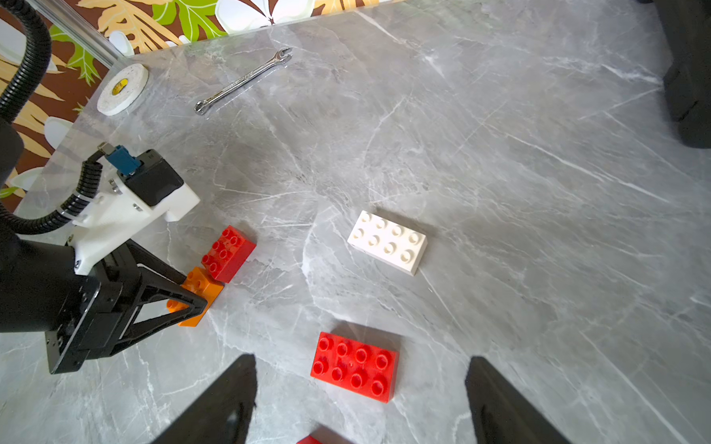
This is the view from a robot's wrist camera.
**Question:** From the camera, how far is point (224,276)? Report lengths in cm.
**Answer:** 28.7 centimetres

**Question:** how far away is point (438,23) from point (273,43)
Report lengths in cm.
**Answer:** 27.0 centimetres

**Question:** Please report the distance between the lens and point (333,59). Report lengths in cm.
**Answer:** 38.0 centimetres

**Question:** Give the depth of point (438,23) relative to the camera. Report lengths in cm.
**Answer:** 33.9 centimetres

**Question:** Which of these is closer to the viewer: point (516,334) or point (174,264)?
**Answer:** point (516,334)

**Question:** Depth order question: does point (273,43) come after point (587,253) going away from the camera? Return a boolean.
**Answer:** true

